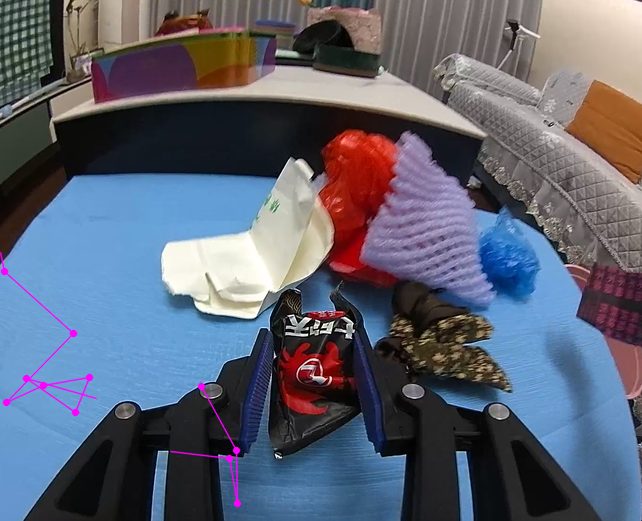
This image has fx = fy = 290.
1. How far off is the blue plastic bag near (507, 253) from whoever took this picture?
22.7 cm.
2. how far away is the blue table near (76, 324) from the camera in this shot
15.8 cm.
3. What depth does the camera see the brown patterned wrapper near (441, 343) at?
15.1 cm.
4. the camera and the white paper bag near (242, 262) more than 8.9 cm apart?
Yes.
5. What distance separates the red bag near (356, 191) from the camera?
19.2 cm.
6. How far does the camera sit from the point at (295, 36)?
61.0 cm.
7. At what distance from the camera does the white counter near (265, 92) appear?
27.9 cm.
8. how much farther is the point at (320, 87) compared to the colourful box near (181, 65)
7.3 cm.
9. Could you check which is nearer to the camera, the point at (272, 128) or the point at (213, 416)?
The point at (213, 416).
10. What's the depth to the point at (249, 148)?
30.4 cm.
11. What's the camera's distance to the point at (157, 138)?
28.9 cm.
